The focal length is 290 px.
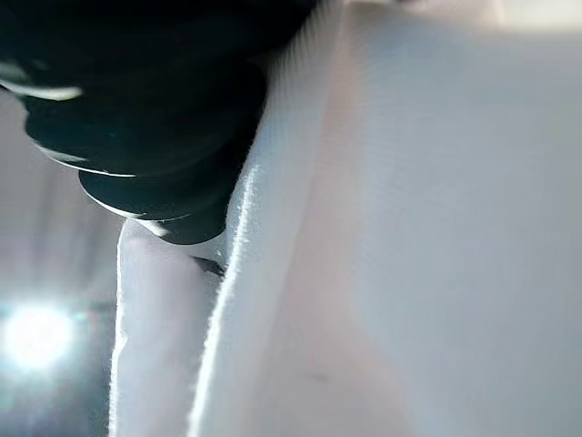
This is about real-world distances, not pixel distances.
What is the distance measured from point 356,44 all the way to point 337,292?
0.06 meters

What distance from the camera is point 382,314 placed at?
75 mm

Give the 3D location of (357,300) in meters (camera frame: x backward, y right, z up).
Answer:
(-0.075, 0.021, -0.018)

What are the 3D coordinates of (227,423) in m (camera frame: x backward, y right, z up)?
(-0.077, -0.013, -0.051)

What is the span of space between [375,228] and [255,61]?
0.05m

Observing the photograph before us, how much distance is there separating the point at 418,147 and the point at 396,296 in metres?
0.04

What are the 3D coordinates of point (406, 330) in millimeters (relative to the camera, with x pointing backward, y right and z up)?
(-75, 33, -26)

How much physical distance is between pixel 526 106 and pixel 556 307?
0.165 ft

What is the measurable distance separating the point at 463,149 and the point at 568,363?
0.06 m

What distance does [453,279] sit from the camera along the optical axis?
0.239 feet

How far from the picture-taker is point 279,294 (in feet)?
0.24

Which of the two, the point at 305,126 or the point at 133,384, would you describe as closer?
the point at 305,126

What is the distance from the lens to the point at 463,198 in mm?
73

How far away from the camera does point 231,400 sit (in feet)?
0.25

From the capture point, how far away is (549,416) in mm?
64

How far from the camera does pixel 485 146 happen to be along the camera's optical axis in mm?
73

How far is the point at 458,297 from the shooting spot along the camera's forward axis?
2.86 inches

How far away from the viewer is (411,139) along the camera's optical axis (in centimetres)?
7.1

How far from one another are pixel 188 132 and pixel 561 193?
88 mm
